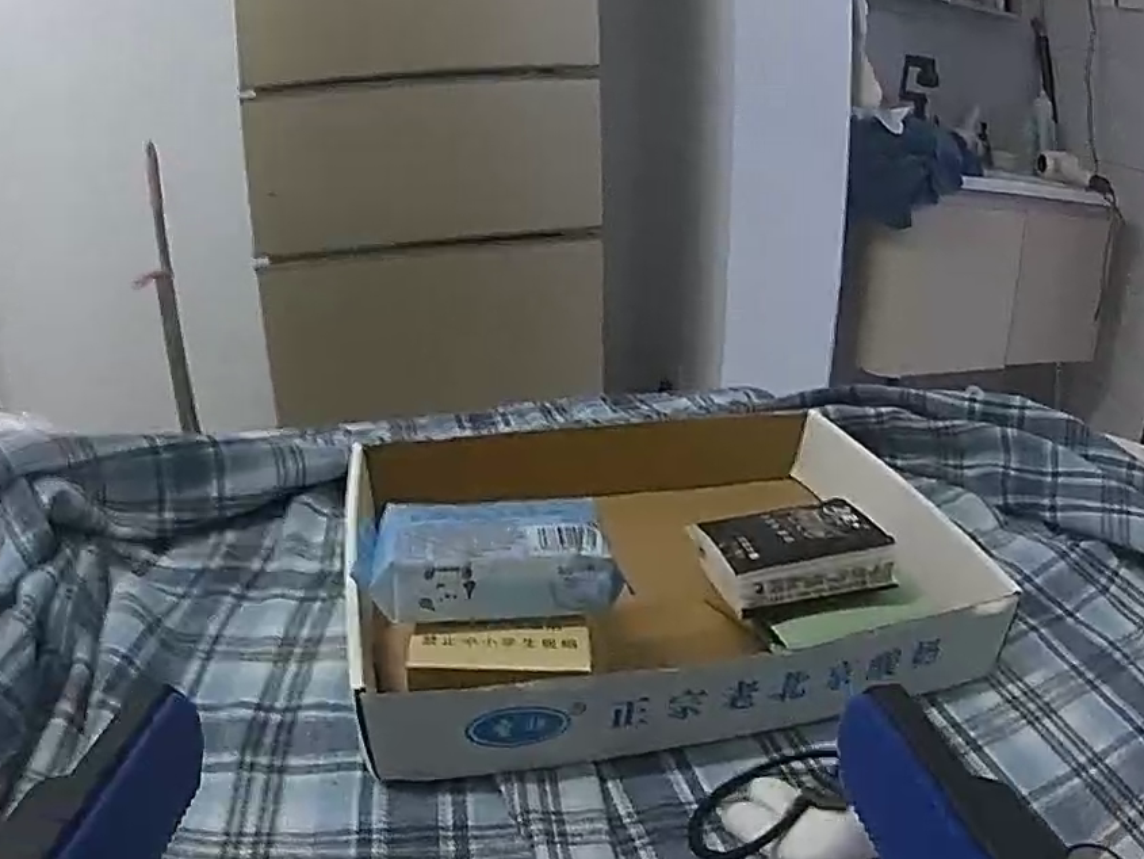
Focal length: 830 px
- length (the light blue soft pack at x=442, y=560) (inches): 3
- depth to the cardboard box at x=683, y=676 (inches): 10
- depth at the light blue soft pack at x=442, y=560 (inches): 10
